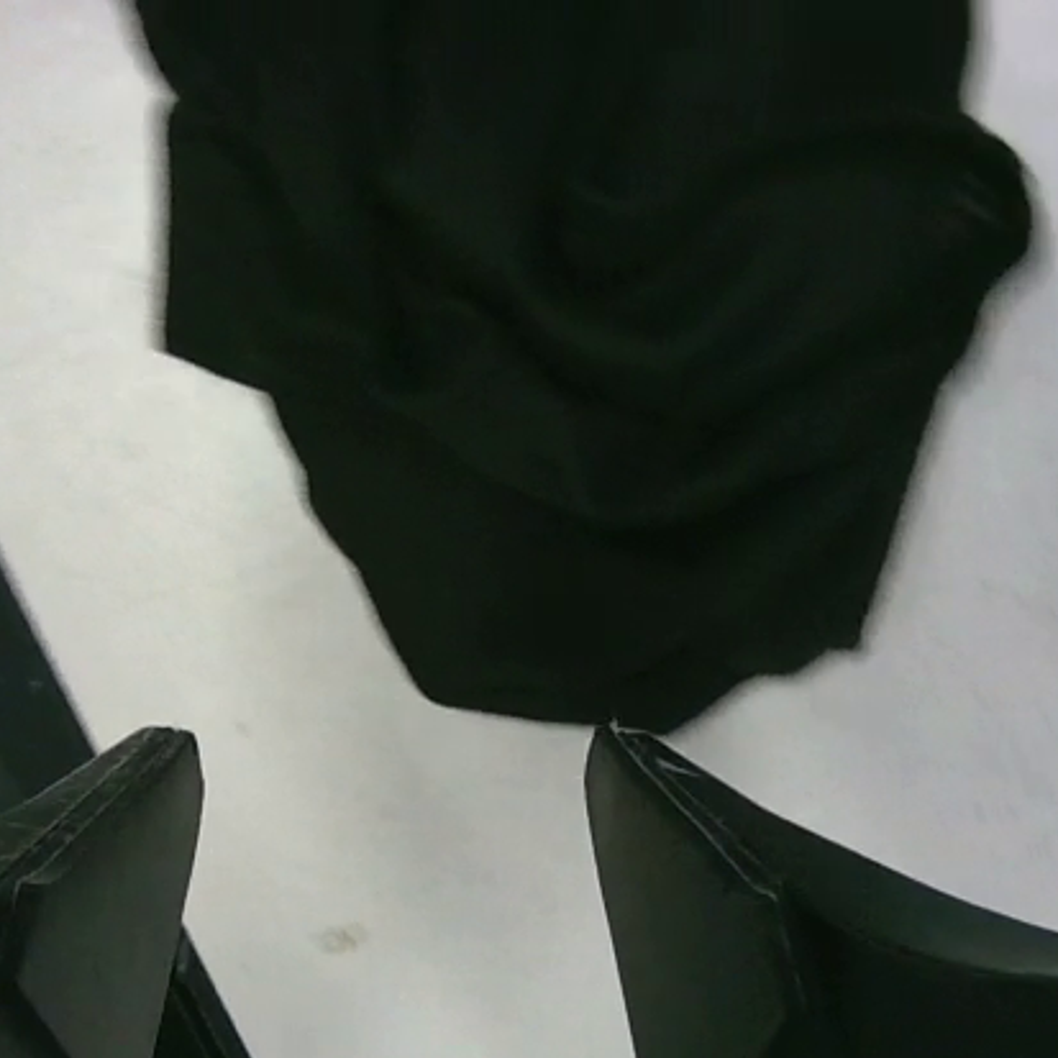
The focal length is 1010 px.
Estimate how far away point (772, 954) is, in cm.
8.1
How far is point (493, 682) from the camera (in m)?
0.289
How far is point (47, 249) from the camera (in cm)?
31.1
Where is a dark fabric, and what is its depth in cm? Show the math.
Pixel: (595, 288)
Edges: (203, 365), (954, 365)
Span in pixels = 954 − 203 = 751 px
Actual span ≈ 19.1 cm
Distance = focal length × actual span ÷ span in pixels = 1010 × 19.1 ÷ 751 = 25.7 cm
